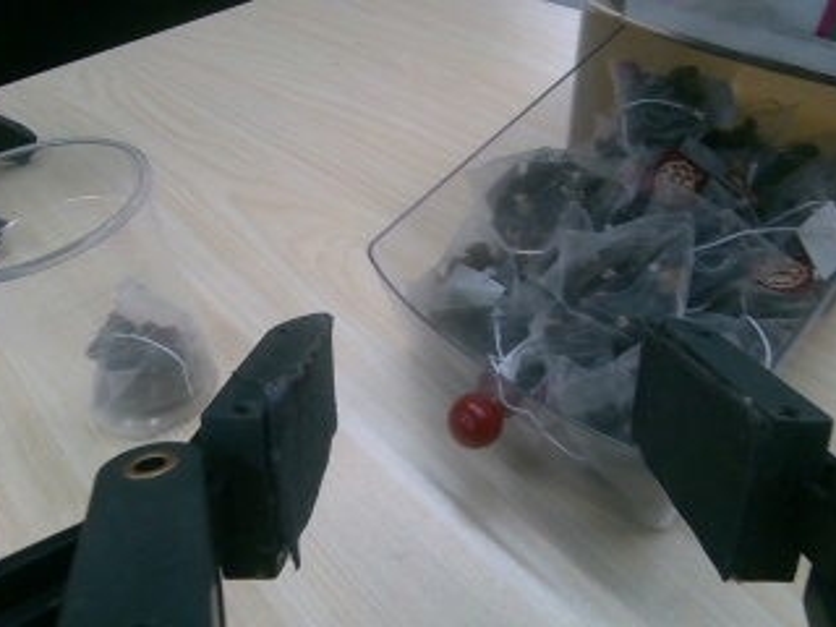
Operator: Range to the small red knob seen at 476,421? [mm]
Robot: 173mm
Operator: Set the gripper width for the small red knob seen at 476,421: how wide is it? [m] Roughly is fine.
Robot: 0.02m
